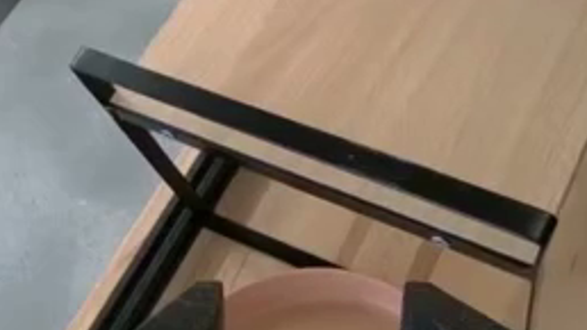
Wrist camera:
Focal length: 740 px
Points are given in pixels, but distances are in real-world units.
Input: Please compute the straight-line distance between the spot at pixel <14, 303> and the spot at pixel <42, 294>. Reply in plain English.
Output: A string stretched from the spot at pixel <14, 303> to the spot at pixel <42, 294> would measure 0.062 m.
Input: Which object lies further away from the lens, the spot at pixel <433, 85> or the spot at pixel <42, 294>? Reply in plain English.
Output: Between the spot at pixel <433, 85> and the spot at pixel <42, 294>, the greater distance from the camera belongs to the spot at pixel <42, 294>.
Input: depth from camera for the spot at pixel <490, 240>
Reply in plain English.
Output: The estimated depth of the spot at pixel <490, 240> from the camera is 0.253 m.
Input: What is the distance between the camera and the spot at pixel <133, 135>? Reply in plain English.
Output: The spot at pixel <133, 135> is at a depth of 0.369 m.
